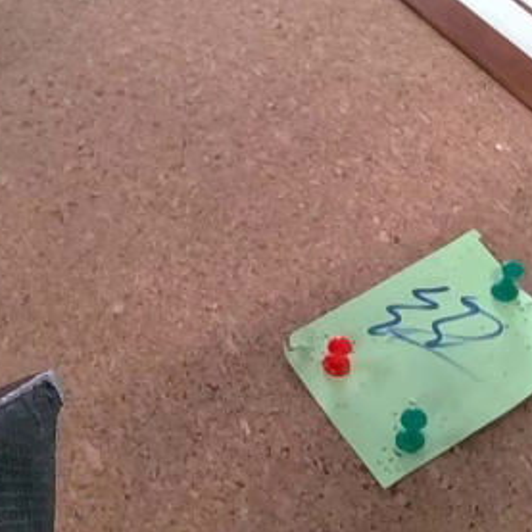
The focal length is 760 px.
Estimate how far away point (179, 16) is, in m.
0.30
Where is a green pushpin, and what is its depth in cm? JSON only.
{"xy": [506, 290], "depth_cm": 22.4}
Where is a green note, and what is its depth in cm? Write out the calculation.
Pixel: (459, 354)
Endpoints: (387, 281), (479, 427)
Size in pixels = √((479 − 387)² + (427 − 281)²) = 173 px
Actual size ≈ 5.1 cm
Distance from the camera = focal length × actual size ÷ size in pixels = 760 × 5.1 ÷ 173 = 22.4 cm
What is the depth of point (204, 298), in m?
0.23
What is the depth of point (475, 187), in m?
0.25
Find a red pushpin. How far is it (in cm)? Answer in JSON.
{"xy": [335, 363], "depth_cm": 21.1}
